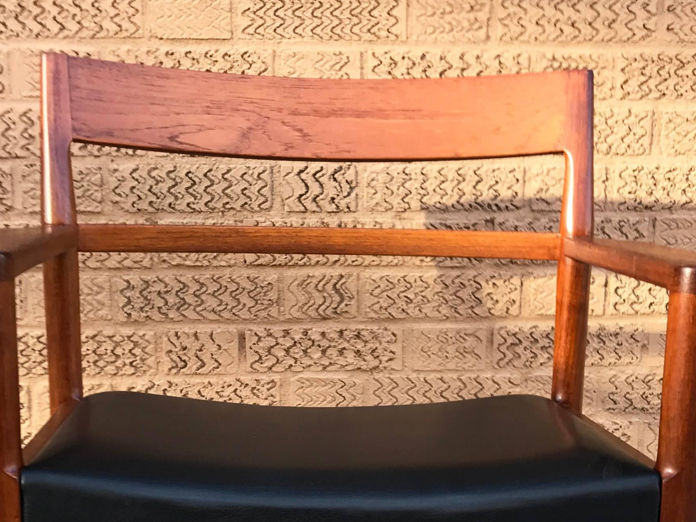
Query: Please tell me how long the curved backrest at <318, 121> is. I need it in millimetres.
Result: 515
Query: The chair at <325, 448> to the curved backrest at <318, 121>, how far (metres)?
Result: 0.374
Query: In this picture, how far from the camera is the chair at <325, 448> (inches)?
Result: 53.3
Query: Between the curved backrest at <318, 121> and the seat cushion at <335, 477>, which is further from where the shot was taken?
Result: curved backrest
